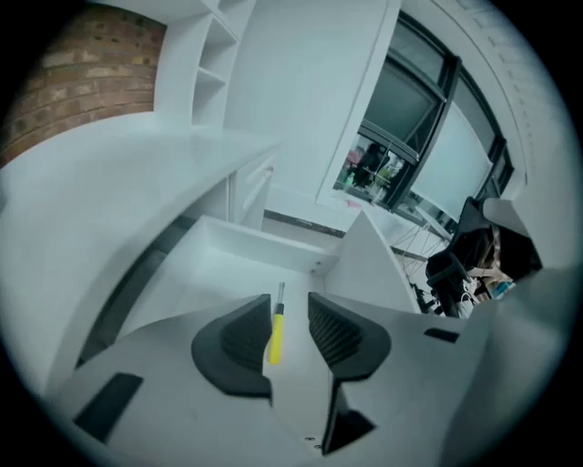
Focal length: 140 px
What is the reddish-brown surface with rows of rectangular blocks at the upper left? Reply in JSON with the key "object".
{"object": "brick wall"}
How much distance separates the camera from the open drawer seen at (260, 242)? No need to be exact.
approximately 269 mm
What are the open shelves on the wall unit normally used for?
Storing or displaying things
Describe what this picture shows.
A gripper with dark fingers is over an open white drawer holding a tool with a yellow handle, in a room with white furniture, a brick wall and dark-framed windows.
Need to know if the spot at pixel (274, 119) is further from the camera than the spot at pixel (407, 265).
no
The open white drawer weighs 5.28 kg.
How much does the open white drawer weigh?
5.28 kg
